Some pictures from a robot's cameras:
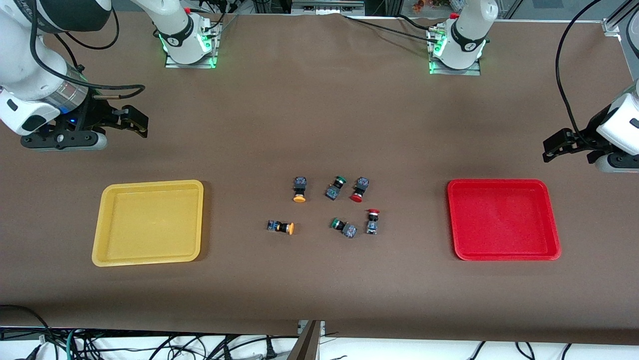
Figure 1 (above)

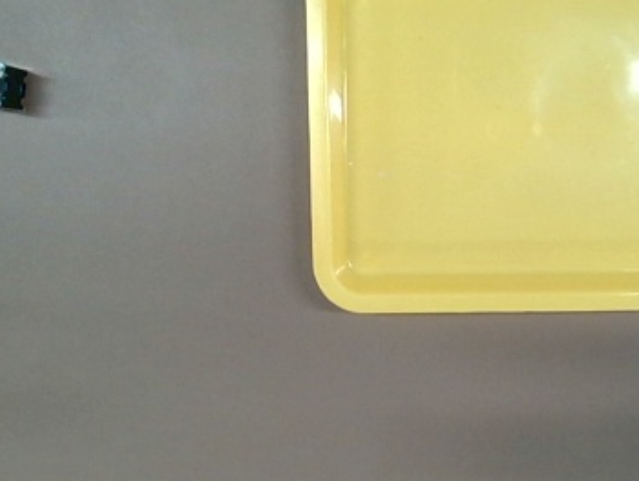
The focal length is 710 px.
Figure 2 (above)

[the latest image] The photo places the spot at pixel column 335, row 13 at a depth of 50.9 centimeters.
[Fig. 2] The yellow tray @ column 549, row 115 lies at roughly 51.6 centimeters from the camera.
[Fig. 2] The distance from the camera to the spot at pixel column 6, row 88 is 52.5 centimeters.
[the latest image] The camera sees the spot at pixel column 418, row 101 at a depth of 52.3 centimeters.
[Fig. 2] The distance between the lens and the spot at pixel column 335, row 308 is 54.4 centimeters.
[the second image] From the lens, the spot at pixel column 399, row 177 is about 53.0 centimeters away.
